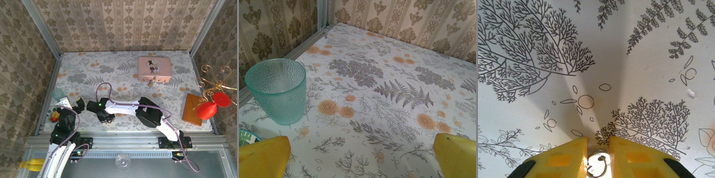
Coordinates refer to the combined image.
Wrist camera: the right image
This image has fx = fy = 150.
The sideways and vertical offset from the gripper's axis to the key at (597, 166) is zero centimetres to the left and two centimetres down.
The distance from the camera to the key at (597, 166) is ten centimetres.
